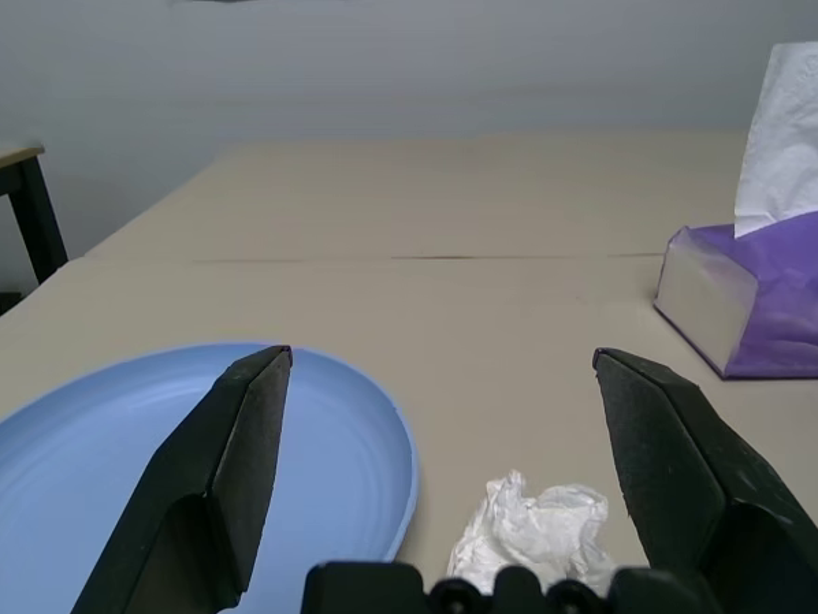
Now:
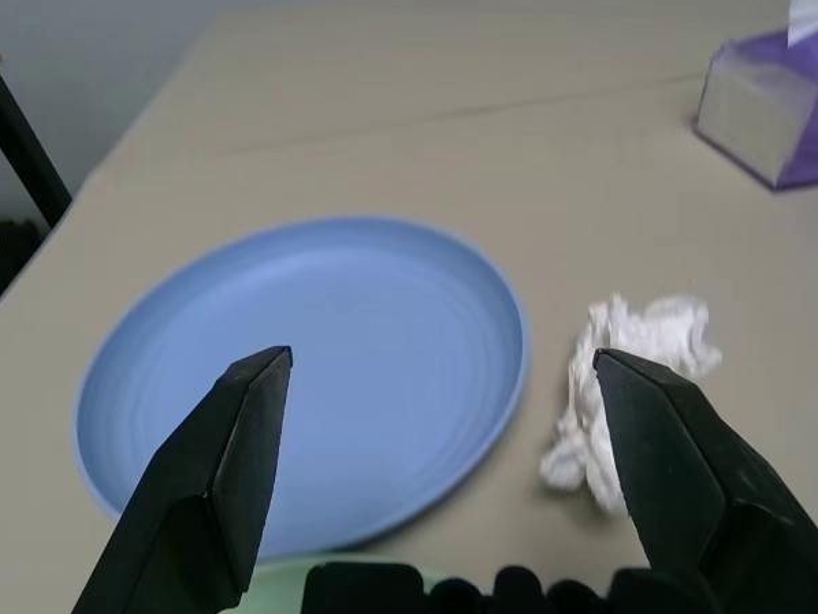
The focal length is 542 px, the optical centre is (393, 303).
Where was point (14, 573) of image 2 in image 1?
out of view
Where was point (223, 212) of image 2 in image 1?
[173, 319]
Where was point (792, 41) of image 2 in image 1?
[738, 235]
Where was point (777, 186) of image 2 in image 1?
[726, 376]
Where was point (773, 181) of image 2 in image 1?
[721, 369]
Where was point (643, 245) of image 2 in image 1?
[577, 418]
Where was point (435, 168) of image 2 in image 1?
[392, 307]
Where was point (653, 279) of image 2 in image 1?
[579, 457]
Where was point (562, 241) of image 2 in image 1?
[496, 401]
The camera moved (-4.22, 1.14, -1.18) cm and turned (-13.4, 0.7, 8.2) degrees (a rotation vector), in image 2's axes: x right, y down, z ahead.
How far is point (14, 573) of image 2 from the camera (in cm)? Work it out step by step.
Match in image 1: out of view, so can't triangulate
Depth: about 19.4 cm
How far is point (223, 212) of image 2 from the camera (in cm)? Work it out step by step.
Match in image 1: (173, 319)
Lens distortion: small
With the camera's turn undone = (173, 319) rotated by (13.4, -0.7, -8.2) degrees = (158, 224)
Shift in x = 158 - 223 = -65 px
Pixels from centre = 158 - 393 = -235 px
Depth = (focal length * move right - pixels from centre * move ahead) / shift = (542 * (-4.22) - (-235) * (-1.18)) / (-65) = (-2287.24 - 277.3) / (-65) = -2564.54 / (-65) = 39.5 cm
